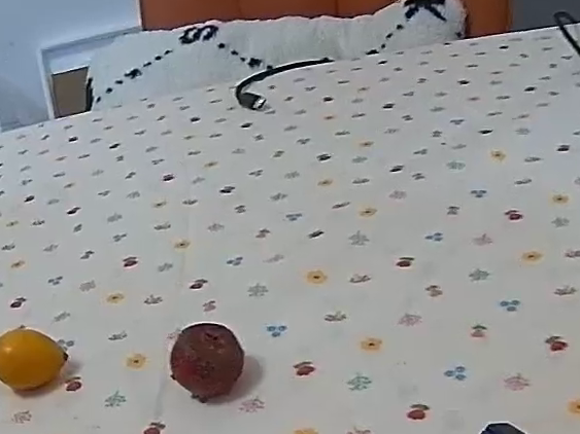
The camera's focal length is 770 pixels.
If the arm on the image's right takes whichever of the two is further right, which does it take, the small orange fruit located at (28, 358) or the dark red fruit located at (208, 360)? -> The dark red fruit
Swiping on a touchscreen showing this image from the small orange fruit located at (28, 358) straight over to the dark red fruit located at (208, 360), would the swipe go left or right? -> Right
